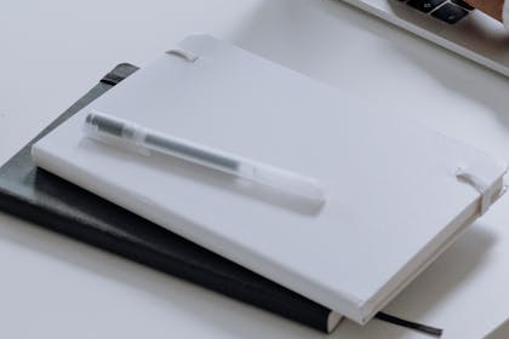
Measured point to point, the white pen seen at 201,157 and the white notebook seen at 293,133 are 4.9cm apart.
The physical width of the white pen seen at 201,157 comes out to 1.0cm.
In the real world, the longest dimension of the white notebook seen at 293,133 is about 20.4cm.
The white pen seen at 201,157 lies at roughly 113.4cm from the camera.
From one end to the other, the white pen seen at 201,157 is roughly 12.3cm.
In this image, the depth of the white notebook seen at 293,133 is roughly 115.4cm.
